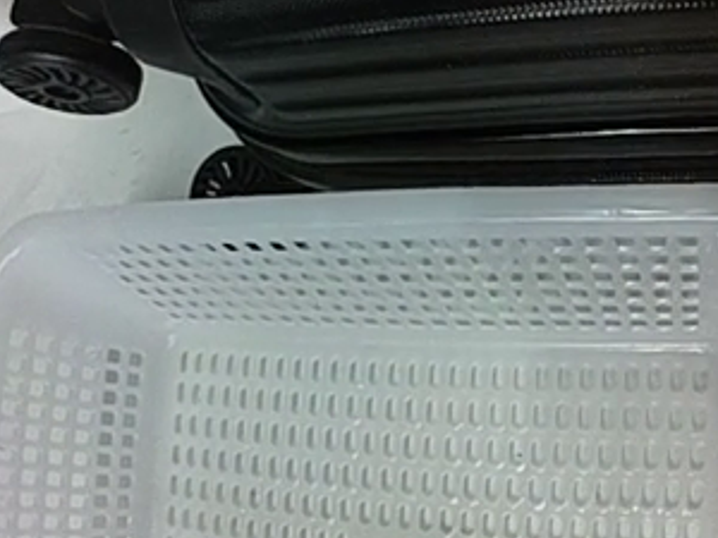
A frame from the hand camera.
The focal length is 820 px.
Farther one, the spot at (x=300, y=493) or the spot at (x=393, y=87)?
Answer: the spot at (x=300, y=493)
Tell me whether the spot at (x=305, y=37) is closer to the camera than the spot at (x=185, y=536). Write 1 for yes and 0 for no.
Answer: 1
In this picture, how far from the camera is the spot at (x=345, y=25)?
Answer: 17.9 centimetres or so.
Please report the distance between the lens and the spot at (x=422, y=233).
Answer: It's roughly 26.7 centimetres from the lens.
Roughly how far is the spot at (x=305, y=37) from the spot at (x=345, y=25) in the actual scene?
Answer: approx 1.1 centimetres
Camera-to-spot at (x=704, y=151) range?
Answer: About 21.1 centimetres from the camera.
